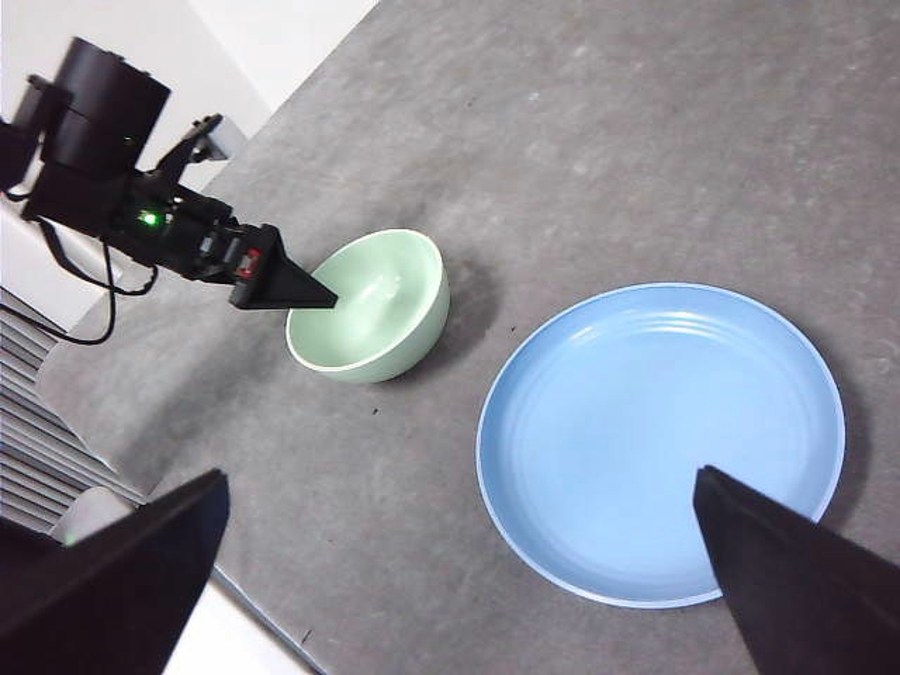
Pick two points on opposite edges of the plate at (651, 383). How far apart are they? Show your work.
Actual size ≈ 19.5 cm
Opposite edges: (515, 550), (799, 331)
Size in the image = √((799 - 515)² + (550 - 331)²) = 359 px
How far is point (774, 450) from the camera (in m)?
0.338
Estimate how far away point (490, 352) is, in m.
0.462
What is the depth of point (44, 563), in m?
0.087
